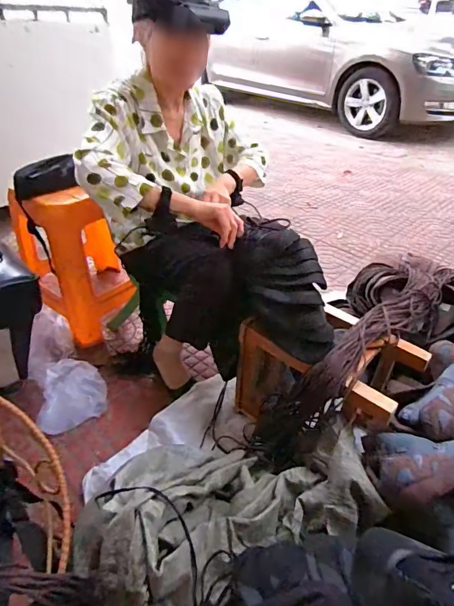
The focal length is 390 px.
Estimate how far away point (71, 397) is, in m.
1.030
